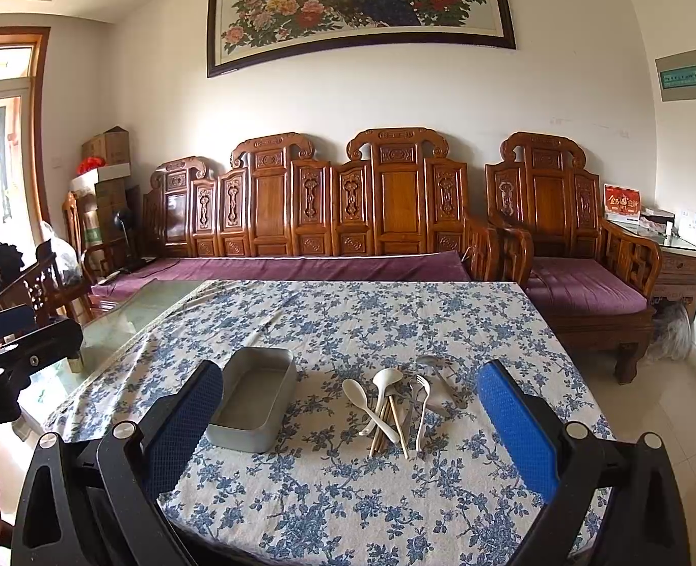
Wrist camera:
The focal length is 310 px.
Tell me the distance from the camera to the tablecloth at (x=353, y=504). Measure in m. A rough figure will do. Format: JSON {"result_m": 0.3}
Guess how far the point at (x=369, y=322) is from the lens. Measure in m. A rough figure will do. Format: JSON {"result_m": 0.7}
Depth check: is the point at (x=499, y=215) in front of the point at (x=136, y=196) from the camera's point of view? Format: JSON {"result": true}
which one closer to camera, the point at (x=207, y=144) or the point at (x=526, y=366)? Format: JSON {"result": "point at (x=526, y=366)"}
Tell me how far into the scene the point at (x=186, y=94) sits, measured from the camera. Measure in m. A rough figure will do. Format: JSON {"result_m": 1.6}
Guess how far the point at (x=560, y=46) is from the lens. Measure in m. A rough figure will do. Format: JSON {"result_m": 1.1}
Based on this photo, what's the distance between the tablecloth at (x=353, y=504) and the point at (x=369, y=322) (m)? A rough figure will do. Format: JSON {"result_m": 0.5}
